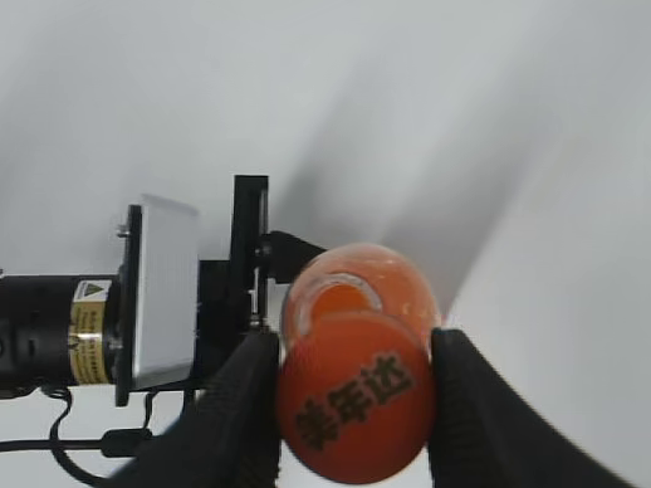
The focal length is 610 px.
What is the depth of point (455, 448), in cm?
9.5
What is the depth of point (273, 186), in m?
0.438
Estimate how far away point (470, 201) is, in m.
0.416
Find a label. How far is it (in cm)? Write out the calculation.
Pixel: (86, 333)
Endpoints: (87, 384), (90, 281)
Span in pixels = √((90 - 87)² + (384 - 281)²) = 103 px
Real span ≈ 5.0 cm
Depth = focal length · real span / span in pixels = 610 · 5.0 / 103 = 29.6 cm
